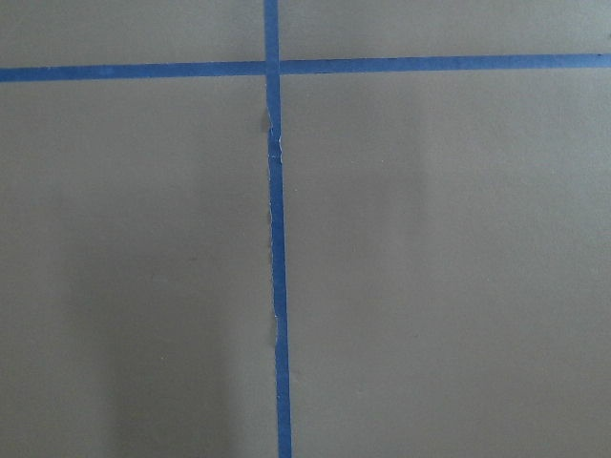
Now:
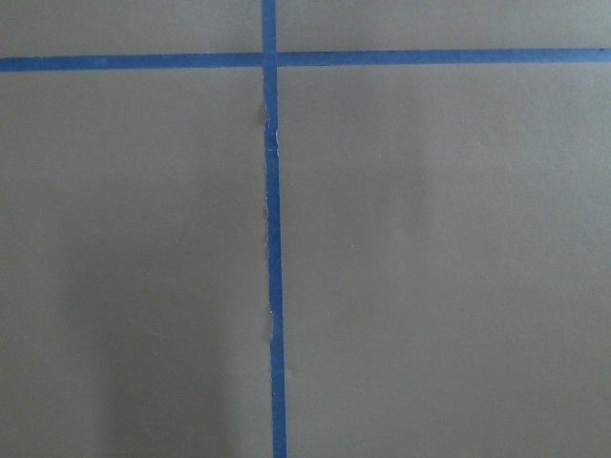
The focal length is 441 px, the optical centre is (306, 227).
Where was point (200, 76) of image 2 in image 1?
[204, 85]
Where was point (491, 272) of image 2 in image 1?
[492, 275]
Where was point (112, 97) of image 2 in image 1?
[118, 106]
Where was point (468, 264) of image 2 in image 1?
[469, 268]
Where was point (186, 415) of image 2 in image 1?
[192, 419]
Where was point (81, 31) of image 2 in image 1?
[87, 41]
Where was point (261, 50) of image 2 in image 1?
[264, 58]
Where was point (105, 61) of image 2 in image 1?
[111, 71]
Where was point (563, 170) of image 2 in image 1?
[563, 174]
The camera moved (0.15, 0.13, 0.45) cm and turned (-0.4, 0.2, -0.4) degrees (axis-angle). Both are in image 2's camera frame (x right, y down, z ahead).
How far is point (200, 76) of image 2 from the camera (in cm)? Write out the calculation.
Same point in image 1: (204, 85)
Lens distortion: small
With the camera's turn undone = (204, 85) rotated by (0.4, -0.2, 0.4) degrees = (203, 81)
Parallax in y = 81 - 76 = 5 px, too small to triangulate
Depth ~ 31.4 cm
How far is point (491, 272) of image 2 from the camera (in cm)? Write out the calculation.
Same point in image 1: (492, 275)
Lens distortion: small
With the camera's turn undone = (492, 275) rotated by (0.4, -0.2, 0.4) degrees = (490, 273)
Parallax in x = 490 - 491 = -1 px, too small to triangulate
Depth ~ 32.7 cm
